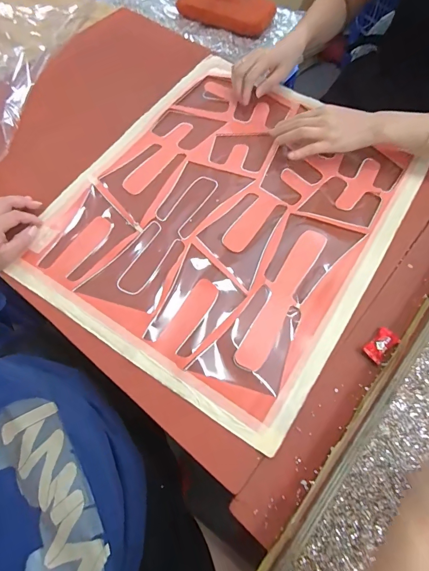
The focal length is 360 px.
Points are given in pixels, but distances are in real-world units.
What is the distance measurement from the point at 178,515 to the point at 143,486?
75 mm

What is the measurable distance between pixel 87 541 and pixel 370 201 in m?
0.563

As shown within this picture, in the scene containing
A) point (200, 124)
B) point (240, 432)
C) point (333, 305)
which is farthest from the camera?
point (200, 124)

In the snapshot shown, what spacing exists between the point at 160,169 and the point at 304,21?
1.324 feet

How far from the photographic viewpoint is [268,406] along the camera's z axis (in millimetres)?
439

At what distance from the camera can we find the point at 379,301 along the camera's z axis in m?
0.505

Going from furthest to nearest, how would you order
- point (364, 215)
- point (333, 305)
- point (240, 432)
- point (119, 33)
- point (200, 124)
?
point (119, 33) → point (200, 124) → point (364, 215) → point (333, 305) → point (240, 432)

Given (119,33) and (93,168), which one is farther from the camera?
(119,33)

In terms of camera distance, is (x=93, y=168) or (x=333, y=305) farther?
(x=93, y=168)

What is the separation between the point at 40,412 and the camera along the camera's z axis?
0.988 ft

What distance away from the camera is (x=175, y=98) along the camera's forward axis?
0.671 meters

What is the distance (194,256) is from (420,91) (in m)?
0.590

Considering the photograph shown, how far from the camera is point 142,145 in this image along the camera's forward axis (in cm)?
61.9

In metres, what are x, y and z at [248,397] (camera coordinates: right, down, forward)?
(0.042, 0.138, 0.444)

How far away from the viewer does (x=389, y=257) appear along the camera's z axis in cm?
53.1

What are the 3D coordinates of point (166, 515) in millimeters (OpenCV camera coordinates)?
(-68, 327, 512)

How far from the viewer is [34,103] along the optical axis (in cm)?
65.2

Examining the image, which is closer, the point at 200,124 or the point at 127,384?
the point at 127,384

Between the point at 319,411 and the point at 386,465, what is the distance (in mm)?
86

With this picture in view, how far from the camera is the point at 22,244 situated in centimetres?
51.4

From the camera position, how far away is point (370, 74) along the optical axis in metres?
0.771

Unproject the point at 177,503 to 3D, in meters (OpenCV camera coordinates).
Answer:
(-0.053, 0.317, 0.525)

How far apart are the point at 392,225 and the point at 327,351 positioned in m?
0.233
